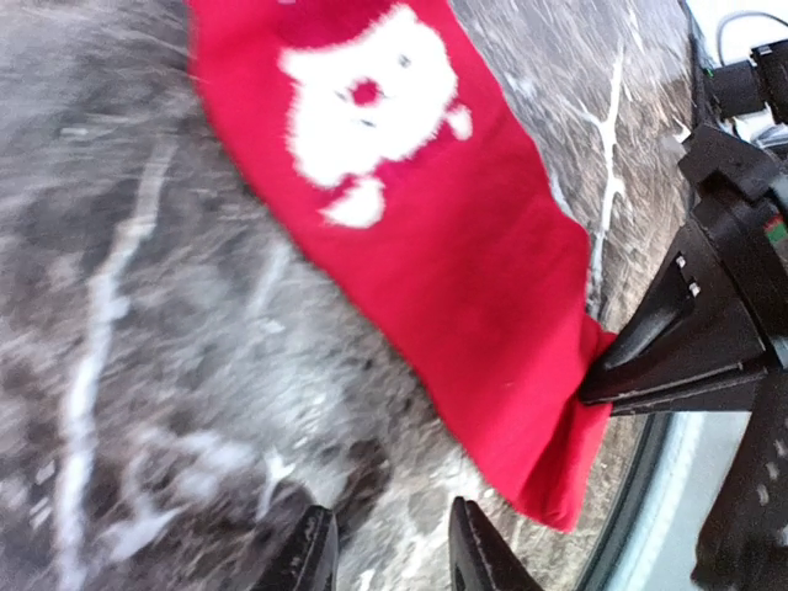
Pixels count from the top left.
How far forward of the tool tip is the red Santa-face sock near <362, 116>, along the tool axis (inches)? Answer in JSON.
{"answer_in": 2.1}
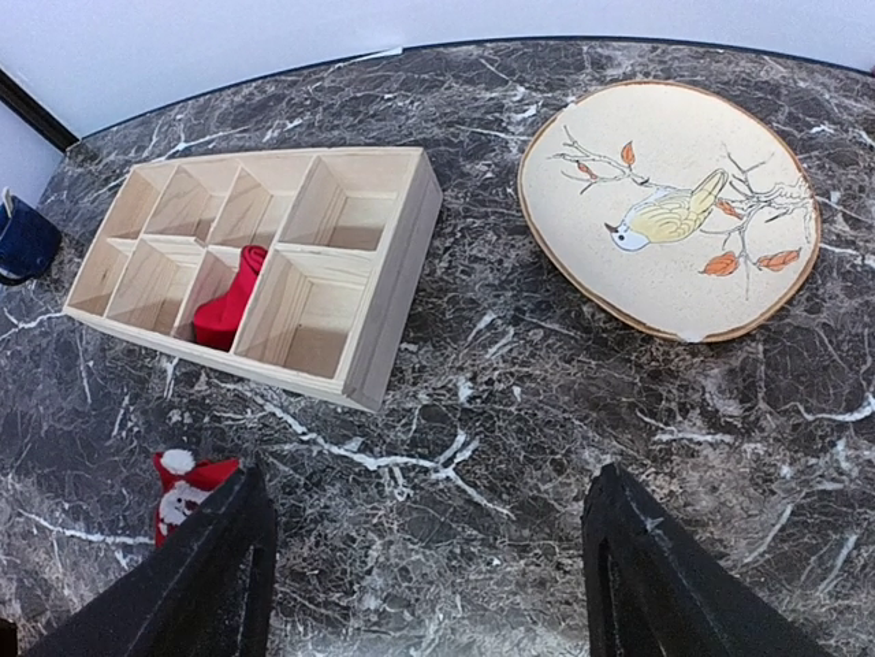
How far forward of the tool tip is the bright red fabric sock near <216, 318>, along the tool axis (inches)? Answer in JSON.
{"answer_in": 7.9}
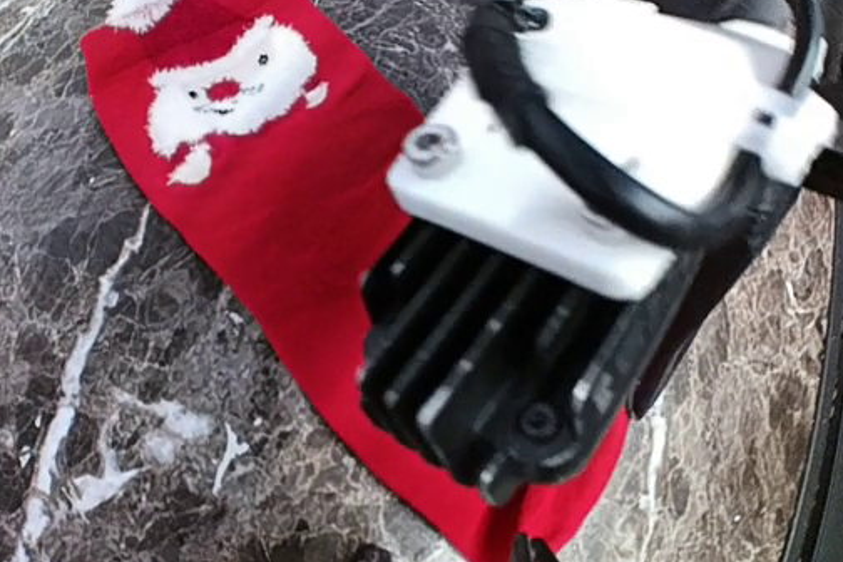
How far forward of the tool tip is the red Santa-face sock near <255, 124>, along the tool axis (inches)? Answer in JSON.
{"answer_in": 4.4}
